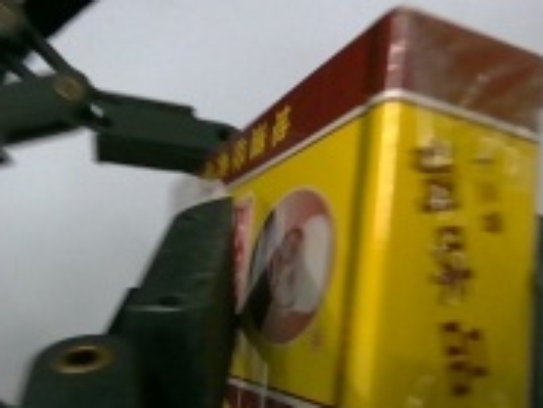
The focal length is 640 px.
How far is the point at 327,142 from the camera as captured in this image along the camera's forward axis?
84 mm

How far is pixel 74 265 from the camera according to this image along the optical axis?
0.336 metres

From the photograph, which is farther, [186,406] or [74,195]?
[74,195]

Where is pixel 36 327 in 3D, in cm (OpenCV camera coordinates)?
(-11.7, 6.2, 32.4)

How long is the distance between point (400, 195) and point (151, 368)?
0.119ft

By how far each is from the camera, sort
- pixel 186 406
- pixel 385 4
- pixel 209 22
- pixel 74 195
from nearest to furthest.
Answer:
pixel 186 406
pixel 385 4
pixel 74 195
pixel 209 22

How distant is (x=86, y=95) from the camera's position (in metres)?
0.147

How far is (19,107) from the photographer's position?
0.467 ft

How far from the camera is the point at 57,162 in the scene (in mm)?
395

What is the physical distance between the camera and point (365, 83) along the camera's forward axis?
0.078 meters

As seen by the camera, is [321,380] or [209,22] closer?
[321,380]

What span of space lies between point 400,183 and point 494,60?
0.095 ft

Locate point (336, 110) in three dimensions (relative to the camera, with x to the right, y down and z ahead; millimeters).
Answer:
(9, -12, 83)

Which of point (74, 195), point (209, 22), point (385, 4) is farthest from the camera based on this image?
point (209, 22)

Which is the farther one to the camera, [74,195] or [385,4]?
[74,195]

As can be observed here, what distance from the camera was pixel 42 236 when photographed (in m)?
0.363

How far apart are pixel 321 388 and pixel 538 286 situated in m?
0.033

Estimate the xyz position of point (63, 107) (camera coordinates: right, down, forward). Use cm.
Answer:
(-4.6, -2.2, 14.4)

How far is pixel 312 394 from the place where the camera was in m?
0.092

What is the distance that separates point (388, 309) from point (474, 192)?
0.065 feet

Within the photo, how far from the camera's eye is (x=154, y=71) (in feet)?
1.321

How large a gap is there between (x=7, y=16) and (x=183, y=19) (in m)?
0.287
